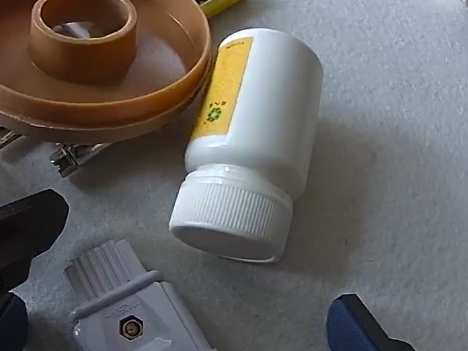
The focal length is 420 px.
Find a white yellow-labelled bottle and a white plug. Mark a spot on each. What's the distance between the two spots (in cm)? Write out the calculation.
White yellow-labelled bottle: at (250, 135), depth ≈ 10.0 cm
White plug: at (136, 333), depth ≈ 9.8 cm
Difference across the image ≈ 5.6 cm
Depth difference = 10.0 − 9.8 = 0.2 cm
Total distance = √(difference across the image² + depth difference²) = √(5.6² + 0.2²) = 5.6 cm
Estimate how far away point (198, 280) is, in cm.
11.9
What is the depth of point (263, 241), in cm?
9.7
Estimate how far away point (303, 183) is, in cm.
10.7
